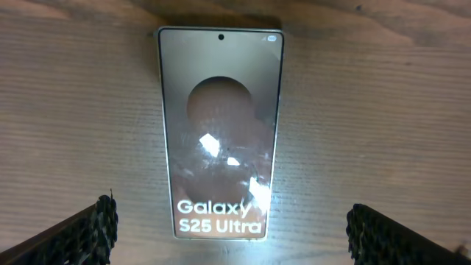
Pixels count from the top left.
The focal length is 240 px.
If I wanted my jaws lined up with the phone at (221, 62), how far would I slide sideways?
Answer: 9 millimetres to the left.
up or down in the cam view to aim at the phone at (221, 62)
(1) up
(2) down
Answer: (1)
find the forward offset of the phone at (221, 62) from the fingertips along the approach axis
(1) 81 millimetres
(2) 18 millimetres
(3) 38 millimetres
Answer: (1)
